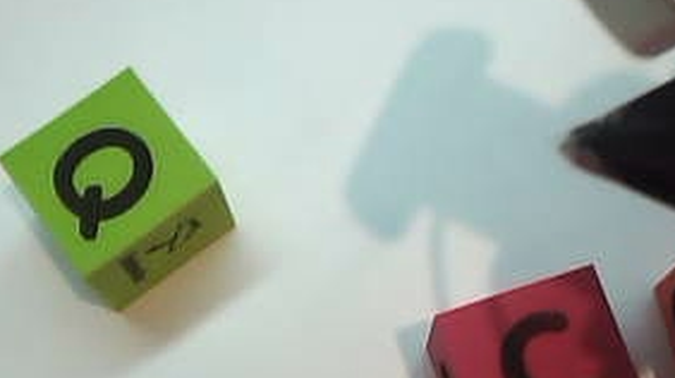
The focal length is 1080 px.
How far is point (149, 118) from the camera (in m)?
0.35
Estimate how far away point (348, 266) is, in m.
0.38
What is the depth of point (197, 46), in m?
0.41
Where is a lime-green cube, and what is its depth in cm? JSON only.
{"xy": [120, 187], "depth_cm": 34.1}
